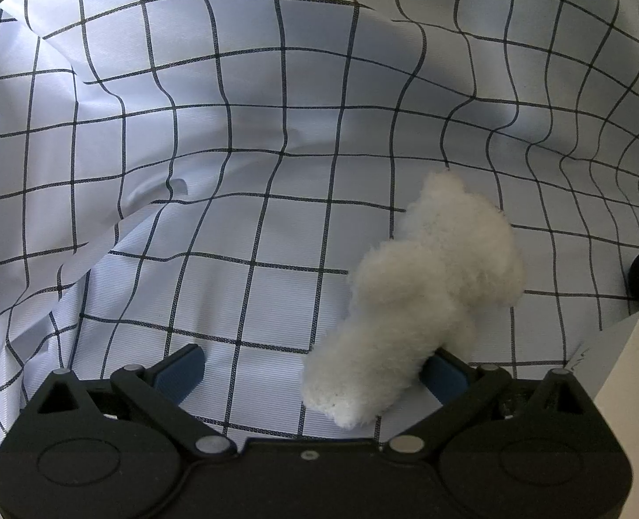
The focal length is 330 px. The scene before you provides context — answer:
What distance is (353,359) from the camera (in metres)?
0.12

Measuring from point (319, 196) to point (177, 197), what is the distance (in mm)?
93

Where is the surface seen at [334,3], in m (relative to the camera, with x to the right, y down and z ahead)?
(0.009, -0.138, 0.137)

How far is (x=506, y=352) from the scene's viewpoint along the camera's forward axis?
6.19 inches

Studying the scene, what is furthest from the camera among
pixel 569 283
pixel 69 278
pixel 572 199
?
pixel 572 199

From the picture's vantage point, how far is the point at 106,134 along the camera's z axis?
175mm

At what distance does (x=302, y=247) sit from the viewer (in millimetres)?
181

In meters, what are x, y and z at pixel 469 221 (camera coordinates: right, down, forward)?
(0.061, -0.016, 0.123)

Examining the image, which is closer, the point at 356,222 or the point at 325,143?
the point at 356,222

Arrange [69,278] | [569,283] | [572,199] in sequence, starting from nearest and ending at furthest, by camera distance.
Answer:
[69,278], [569,283], [572,199]

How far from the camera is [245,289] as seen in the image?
0.562 feet

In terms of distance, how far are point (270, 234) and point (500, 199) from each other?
0.15 metres

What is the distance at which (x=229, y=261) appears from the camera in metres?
0.18

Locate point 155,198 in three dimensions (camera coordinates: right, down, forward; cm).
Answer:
(-10.2, -3.9, 18.6)

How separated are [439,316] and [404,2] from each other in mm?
167

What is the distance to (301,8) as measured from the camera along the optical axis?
0.461 feet

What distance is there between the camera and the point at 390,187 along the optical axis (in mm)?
197

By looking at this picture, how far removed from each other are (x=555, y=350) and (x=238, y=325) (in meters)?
0.18

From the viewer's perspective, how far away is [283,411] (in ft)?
0.48

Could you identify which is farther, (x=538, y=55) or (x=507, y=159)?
(x=507, y=159)

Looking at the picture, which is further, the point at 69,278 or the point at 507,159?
the point at 507,159

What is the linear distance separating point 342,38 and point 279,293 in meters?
0.15

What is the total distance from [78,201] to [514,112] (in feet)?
0.97
